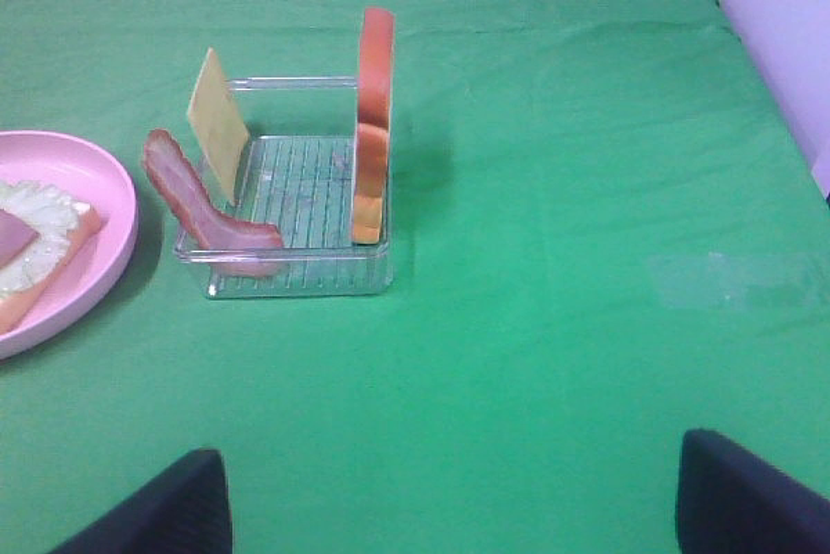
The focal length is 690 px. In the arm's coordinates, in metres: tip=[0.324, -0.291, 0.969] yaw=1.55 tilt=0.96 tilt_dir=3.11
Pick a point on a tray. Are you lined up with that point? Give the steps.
Tray: at (298, 270)
Spot straight below the gripper: below the image
Error right in the image ≈ -0.082 m
Error up in the image ≈ 0.229 m
Image right, in the arm's axes = (cos(yaw), sin(yaw)) = (cos(1.55), sin(1.55)) = (0.021, 1.000)
Image up, in the arm's axes = (-sin(yaw), cos(yaw)) = (-1.000, 0.021)
Move = error right × image right + error up × image up = -0.082 × (0.021, 1.000) + 0.229 × (-1.000, 0.021) = (-0.231, -0.077) m
New position = tip + move = (0.324, -0.291) + (-0.231, -0.077) = (0.093, -0.368) m
Distance to move = √((-0.231)² + (-0.077)²) = 0.243 m
Lined up (within 0.02 m)? 0.243 ≥ 0.02, so no
